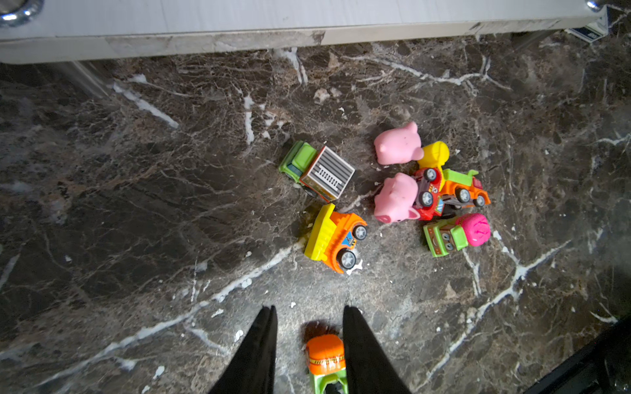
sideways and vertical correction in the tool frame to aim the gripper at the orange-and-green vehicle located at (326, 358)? 12mm right and 87mm down.
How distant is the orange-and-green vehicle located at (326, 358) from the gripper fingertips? 94mm.
